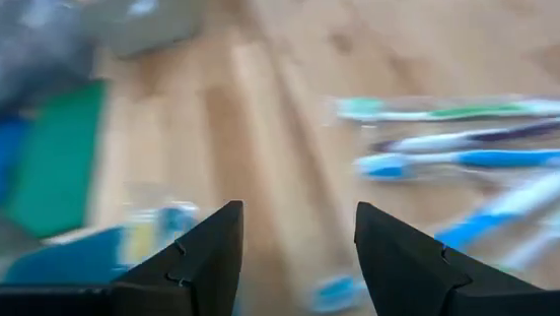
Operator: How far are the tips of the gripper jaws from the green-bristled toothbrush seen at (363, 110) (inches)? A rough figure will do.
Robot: approx 8 in
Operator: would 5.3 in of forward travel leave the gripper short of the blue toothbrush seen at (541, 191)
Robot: No.
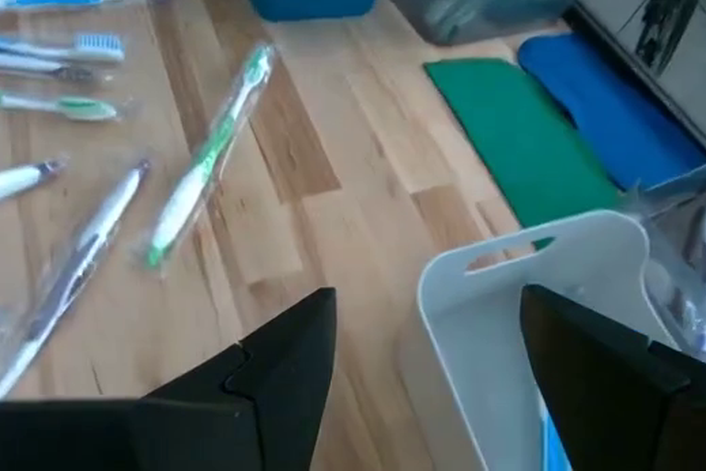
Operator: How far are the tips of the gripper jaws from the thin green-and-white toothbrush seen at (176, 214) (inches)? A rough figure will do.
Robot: approx 8 in
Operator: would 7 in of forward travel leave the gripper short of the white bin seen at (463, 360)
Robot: No.
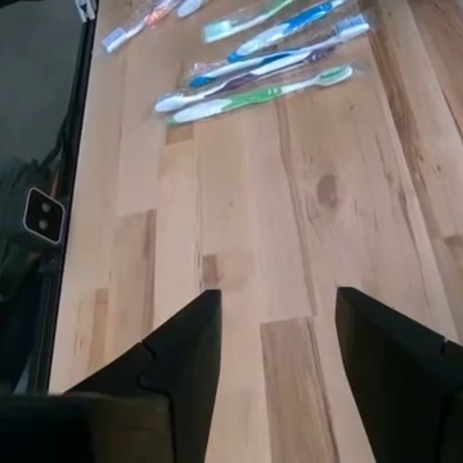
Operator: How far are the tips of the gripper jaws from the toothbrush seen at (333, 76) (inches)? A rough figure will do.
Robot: approx 13 in
